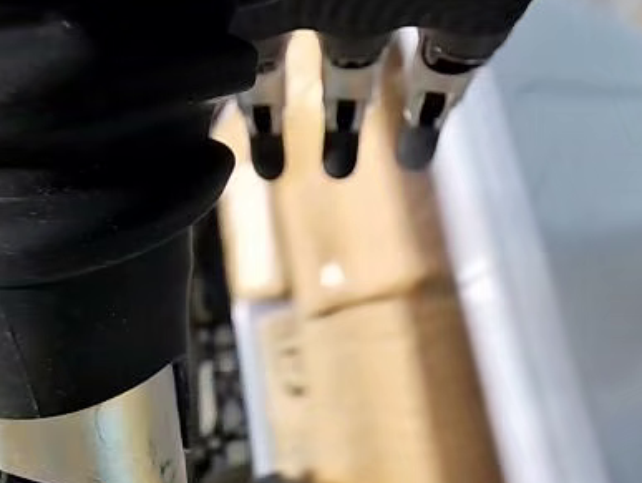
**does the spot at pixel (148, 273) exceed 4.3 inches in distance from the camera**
No

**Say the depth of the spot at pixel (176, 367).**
I'd estimate 3.3 inches.

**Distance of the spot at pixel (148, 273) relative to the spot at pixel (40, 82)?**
Looks like 1.2 inches.

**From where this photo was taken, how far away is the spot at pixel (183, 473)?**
About 4.0 inches from the camera.

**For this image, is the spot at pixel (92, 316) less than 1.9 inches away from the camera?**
No

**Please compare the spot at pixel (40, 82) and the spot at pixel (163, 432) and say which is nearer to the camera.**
The spot at pixel (40, 82) is closer.

